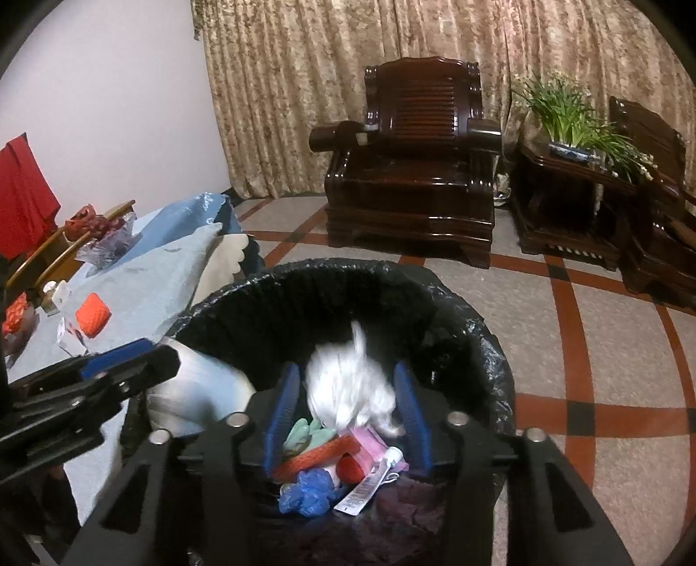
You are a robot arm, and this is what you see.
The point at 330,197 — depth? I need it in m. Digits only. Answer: 1.24
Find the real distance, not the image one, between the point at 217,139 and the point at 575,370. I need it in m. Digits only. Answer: 2.99
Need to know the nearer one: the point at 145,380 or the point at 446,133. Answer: point at 145,380
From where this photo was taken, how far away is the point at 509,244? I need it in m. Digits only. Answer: 1.20
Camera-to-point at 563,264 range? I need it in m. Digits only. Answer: 1.02
